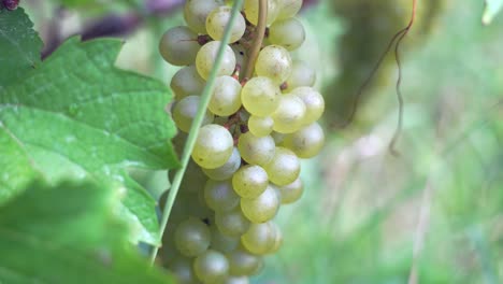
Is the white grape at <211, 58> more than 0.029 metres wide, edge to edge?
No
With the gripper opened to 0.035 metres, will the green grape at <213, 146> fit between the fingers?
Yes
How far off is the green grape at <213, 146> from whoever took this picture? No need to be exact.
Approximately 0.35 metres
